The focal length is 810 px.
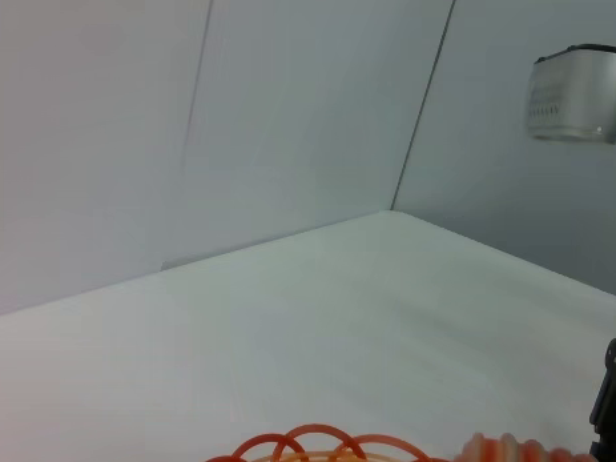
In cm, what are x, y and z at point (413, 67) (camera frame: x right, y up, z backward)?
(10.7, 16.7, -82.7)

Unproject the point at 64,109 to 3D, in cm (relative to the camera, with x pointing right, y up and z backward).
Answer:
(-14.0, 7.0, -46.9)

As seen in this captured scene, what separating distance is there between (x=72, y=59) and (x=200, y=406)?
0.683 feet

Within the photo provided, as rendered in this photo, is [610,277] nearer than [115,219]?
No

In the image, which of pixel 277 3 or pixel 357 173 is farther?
pixel 357 173

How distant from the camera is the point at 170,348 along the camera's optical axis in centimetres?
50.6

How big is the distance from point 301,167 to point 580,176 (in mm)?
312

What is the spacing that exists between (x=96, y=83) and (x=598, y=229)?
0.57 m

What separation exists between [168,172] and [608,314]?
1.420 ft

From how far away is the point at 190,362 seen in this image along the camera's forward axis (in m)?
0.49

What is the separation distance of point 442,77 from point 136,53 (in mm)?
458

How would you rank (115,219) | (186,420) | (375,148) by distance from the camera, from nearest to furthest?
(186,420) → (115,219) → (375,148)

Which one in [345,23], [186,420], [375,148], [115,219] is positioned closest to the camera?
[186,420]

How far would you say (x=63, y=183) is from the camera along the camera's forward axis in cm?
49.0

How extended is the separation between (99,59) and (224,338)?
0.19m

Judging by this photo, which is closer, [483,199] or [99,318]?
[99,318]

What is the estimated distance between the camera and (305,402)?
0.48 m

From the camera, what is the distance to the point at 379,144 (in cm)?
83.0

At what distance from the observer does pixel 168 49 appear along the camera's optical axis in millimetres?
521

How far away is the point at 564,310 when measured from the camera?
0.74 meters

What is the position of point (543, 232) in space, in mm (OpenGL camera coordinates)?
(251, -1, -868)

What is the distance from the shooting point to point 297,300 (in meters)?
0.62

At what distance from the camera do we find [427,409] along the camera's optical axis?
50.7 centimetres
